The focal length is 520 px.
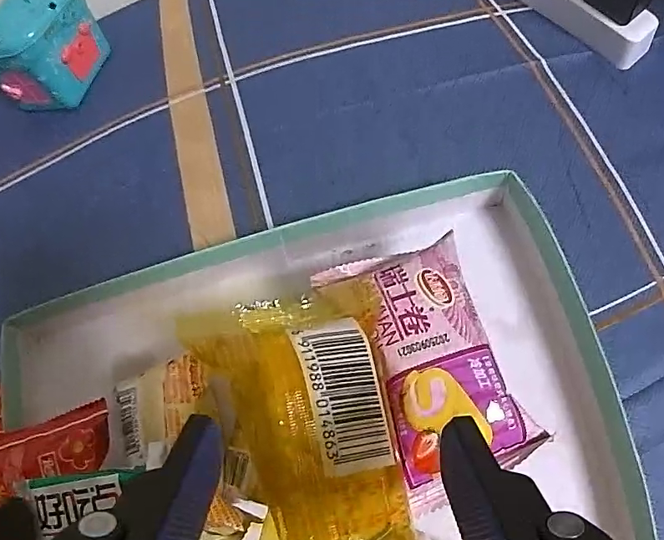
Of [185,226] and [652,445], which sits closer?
[652,445]

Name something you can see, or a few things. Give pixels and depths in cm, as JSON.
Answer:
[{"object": "white tray", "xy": [568, 287], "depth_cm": 22.1}, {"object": "purple-pink packet", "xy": [451, 363], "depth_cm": 17.6}, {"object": "teal box", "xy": [39, 43], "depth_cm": 28.9}, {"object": "green-and-white packet", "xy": [71, 505], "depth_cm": 16.2}, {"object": "blue tablecloth", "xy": [359, 137], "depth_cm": 29.7}, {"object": "translucent yellow packet", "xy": [317, 455], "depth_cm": 14.6}]

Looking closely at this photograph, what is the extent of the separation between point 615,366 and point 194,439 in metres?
0.213

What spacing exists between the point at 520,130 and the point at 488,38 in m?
0.084

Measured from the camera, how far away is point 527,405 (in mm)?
225

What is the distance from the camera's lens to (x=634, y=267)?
0.245 meters

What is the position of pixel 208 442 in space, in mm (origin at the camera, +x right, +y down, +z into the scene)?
(-27, 37, 104)

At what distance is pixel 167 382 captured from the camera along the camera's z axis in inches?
8.31

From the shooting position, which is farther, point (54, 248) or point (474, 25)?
point (474, 25)

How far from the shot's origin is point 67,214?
1.007ft

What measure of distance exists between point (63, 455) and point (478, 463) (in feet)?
0.615

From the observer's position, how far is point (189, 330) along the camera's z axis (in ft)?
0.576

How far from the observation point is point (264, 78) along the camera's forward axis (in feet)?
1.071

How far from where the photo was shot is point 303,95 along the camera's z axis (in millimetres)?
316

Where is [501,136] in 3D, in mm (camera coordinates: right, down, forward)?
(100, -79, 287)

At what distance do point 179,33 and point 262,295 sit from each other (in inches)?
9.41

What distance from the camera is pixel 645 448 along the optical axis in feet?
0.683

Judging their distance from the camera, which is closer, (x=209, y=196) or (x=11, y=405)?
(x=11, y=405)
